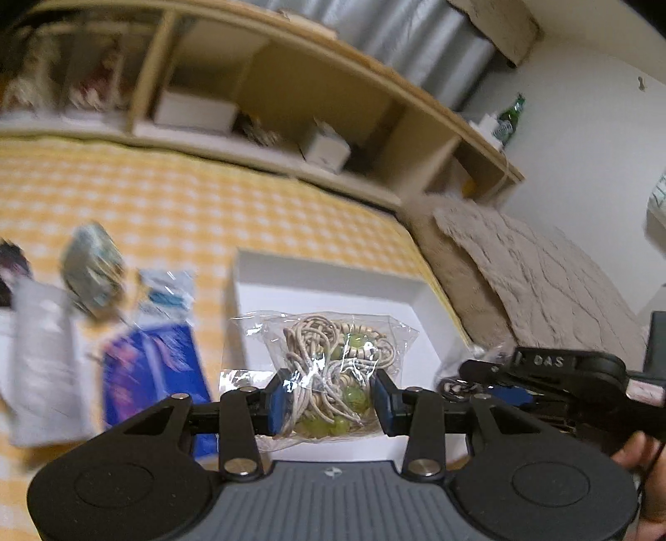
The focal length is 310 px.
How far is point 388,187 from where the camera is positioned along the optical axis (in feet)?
2.792

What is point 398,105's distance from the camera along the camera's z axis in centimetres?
78.2

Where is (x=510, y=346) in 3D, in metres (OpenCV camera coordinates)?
(0.331, 0.079, 0.505)

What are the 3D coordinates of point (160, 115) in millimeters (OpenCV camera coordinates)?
(-343, -376, 467)

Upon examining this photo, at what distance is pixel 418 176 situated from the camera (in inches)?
29.84

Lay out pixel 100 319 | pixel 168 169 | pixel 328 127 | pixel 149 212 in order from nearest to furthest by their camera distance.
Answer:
pixel 100 319, pixel 149 212, pixel 168 169, pixel 328 127

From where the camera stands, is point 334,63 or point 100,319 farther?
point 334,63

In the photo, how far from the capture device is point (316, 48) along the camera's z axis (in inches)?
16.31

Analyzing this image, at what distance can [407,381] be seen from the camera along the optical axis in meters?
0.387

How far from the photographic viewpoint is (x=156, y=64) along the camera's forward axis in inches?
14.07

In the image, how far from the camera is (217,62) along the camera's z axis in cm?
49.8

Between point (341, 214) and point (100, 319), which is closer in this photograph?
point (100, 319)

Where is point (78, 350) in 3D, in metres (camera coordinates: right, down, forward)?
(-0.230, 0.042, 0.210)

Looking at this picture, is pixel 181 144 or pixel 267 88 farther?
pixel 267 88

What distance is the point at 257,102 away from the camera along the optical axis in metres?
0.655

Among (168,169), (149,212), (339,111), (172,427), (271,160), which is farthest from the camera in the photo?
(339,111)

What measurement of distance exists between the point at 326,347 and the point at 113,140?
1.872 ft

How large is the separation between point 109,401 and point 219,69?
704 mm

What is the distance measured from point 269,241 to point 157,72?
42.0cm

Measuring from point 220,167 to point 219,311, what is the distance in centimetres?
32.8

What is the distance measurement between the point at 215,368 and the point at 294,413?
0.609 ft

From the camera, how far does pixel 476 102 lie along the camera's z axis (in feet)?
3.123

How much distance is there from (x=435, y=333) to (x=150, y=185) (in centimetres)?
49.9
